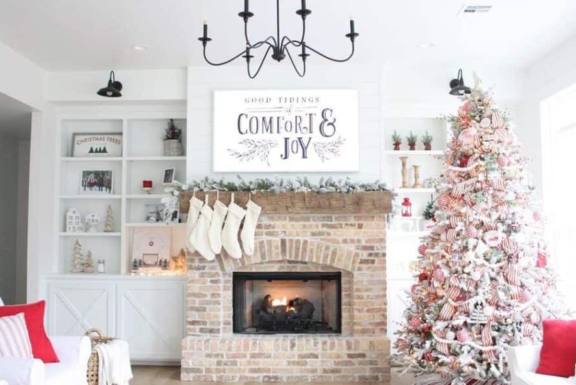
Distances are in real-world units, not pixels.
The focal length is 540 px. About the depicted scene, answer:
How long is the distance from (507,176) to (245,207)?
211 cm

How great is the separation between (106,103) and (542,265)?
4075mm

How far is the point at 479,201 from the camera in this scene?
3731 mm

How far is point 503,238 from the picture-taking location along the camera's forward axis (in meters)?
3.68

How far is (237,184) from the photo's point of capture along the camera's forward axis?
4.72 m

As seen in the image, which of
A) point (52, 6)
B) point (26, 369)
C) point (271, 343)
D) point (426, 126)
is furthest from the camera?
point (426, 126)

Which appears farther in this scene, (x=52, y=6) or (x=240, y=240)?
(x=240, y=240)

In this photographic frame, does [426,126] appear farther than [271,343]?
Yes

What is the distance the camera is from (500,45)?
14.7 ft

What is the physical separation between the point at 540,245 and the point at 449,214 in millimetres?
654

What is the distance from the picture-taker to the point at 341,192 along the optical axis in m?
4.59

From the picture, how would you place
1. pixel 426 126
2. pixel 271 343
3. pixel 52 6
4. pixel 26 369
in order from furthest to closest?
pixel 426 126
pixel 271 343
pixel 52 6
pixel 26 369

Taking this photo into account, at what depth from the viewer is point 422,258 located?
4.02 m

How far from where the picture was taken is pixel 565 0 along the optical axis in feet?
11.8

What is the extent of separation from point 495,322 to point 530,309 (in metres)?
0.25

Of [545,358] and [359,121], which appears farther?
[359,121]

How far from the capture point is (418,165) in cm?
551

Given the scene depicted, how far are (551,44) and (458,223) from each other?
1869 millimetres

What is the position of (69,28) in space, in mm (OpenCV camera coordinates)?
(-1634, -1226, 4048)

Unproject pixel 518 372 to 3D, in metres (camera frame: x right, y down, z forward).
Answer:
(1.34, 1.05, 3.15)

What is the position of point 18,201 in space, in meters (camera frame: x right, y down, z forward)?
(-3.38, 0.12, 6.79)

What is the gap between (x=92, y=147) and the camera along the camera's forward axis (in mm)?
5497

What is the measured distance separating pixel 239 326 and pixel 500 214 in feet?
7.98
